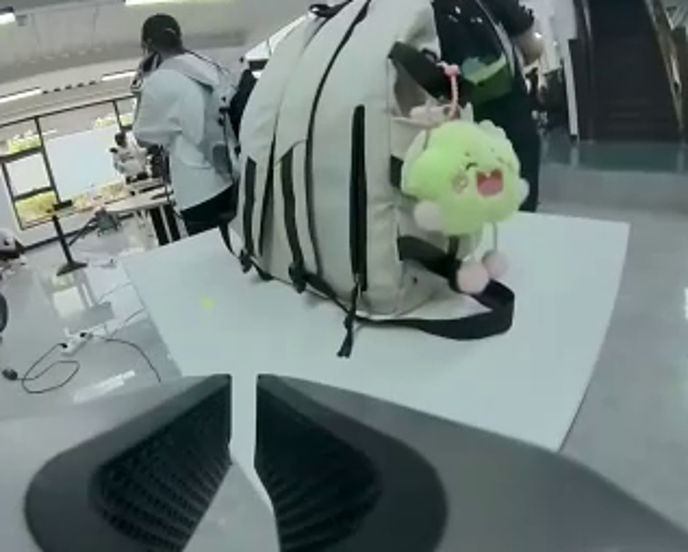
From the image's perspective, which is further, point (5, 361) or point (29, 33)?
point (29, 33)

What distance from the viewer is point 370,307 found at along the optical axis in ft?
1.168

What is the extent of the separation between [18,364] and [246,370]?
2215 millimetres

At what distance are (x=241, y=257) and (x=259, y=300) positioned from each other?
7.7 centimetres

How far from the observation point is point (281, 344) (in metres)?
0.339

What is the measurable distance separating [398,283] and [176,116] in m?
1.068

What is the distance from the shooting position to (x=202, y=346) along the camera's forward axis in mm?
343

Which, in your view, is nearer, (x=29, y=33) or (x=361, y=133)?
(x=361, y=133)

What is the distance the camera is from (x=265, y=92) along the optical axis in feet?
1.326

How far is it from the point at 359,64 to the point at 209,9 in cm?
427.9

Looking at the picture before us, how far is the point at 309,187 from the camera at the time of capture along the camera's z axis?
0.348 metres

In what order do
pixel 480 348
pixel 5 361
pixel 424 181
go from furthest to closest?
pixel 5 361 → pixel 480 348 → pixel 424 181

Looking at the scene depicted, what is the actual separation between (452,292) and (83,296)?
2964mm

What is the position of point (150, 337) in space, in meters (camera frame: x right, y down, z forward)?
(-1.089, 0.400, 1.683)

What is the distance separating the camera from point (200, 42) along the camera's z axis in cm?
337.0

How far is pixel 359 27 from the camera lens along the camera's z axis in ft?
1.090

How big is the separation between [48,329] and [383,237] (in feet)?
8.480

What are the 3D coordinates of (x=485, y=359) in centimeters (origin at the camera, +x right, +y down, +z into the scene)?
(12.1, 7.2, 28.6)

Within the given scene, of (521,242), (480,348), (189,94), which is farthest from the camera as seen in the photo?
(189,94)

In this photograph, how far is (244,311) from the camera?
1.330 feet

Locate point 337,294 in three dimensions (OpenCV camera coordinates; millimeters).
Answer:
(-7, 20, 368)

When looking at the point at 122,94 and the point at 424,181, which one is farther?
the point at 122,94

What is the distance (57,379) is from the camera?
1318mm
